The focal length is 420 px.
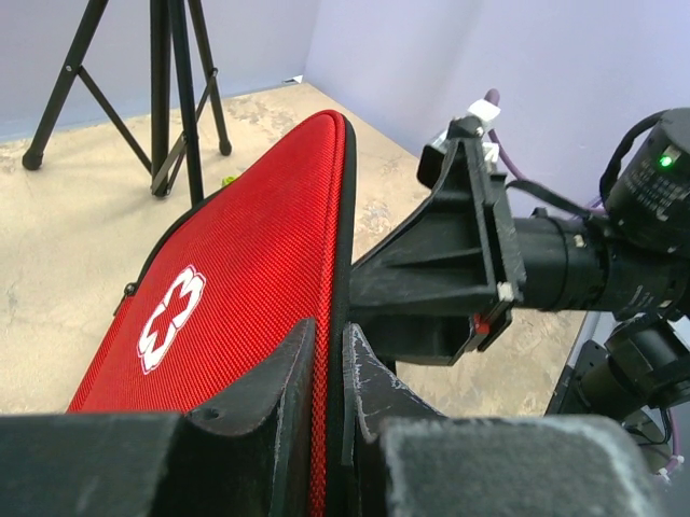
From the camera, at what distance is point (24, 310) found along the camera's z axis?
0.383 metres

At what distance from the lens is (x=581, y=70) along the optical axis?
62.5 centimetres

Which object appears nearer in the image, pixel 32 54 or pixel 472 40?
pixel 32 54

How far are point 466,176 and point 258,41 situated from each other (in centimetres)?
69.5

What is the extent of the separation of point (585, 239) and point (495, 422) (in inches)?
9.47

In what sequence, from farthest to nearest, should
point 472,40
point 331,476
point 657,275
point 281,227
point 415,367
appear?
point 472,40 > point 415,367 > point 657,275 > point 281,227 > point 331,476

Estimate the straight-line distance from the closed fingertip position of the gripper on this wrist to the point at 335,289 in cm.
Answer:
1.5

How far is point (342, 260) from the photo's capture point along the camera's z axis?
160mm

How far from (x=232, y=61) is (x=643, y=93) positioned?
2.177 feet

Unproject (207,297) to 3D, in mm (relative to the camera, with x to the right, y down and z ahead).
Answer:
(-69, 17, 200)

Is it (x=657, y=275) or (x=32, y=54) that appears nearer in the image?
(x=657, y=275)

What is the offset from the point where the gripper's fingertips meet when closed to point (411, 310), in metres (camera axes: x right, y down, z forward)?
(0.037, -0.001, 0.054)

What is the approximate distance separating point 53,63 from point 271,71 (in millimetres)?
406

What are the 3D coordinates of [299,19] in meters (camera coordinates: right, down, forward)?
(-0.104, -0.476, 0.820)

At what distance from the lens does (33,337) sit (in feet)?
1.210

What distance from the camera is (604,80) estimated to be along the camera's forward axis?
613 mm

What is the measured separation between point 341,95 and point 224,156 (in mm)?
367

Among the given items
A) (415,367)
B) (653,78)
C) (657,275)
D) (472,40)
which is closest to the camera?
(657,275)

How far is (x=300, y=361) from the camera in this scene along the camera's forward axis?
0.106 meters

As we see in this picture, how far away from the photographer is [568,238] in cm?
23.8

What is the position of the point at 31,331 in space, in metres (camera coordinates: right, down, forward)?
(-0.287, 0.062, 0.372)

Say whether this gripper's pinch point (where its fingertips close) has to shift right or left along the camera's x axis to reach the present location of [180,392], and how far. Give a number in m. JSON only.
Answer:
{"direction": "left", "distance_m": 0.060}

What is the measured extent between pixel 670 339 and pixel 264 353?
0.443 metres

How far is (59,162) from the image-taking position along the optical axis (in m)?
0.519

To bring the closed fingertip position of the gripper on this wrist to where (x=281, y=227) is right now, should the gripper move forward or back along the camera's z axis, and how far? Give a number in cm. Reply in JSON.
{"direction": "forward", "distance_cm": 4.6}

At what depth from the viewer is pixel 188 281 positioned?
22.9cm
